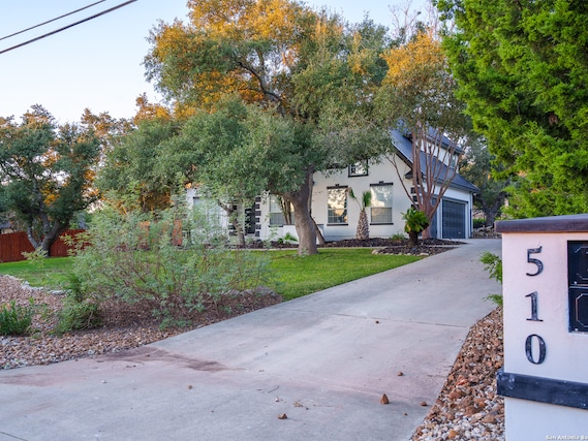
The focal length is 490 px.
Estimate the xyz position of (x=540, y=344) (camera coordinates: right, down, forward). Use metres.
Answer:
(1.38, 0.69, 2.70)

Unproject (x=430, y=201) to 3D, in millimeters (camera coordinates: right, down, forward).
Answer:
(5683, -775, 20217)

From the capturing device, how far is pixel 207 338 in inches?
254

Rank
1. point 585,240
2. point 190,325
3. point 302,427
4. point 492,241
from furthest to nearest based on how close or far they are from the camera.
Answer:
point 492,241 → point 190,325 → point 302,427 → point 585,240

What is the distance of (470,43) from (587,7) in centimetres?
138

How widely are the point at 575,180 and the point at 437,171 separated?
17.9 m

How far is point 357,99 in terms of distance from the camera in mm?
14169

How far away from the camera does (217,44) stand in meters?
13.9

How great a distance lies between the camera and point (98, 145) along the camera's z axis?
2611cm

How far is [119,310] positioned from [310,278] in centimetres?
443

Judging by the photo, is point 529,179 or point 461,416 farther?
point 529,179

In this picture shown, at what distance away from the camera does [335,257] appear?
14954 mm

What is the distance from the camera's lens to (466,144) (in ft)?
57.7

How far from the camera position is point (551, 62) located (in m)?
5.16

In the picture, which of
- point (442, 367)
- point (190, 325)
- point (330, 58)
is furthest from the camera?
point (330, 58)

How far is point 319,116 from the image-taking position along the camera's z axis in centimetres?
1425

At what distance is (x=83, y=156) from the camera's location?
25.6 metres

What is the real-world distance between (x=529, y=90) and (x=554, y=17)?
768 mm

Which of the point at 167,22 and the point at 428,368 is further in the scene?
the point at 167,22

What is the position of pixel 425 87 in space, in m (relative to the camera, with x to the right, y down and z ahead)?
(3.73, -3.79, 13.81)

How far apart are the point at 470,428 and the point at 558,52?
3774 mm

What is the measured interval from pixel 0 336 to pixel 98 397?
11.8ft

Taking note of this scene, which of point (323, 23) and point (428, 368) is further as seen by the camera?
point (323, 23)
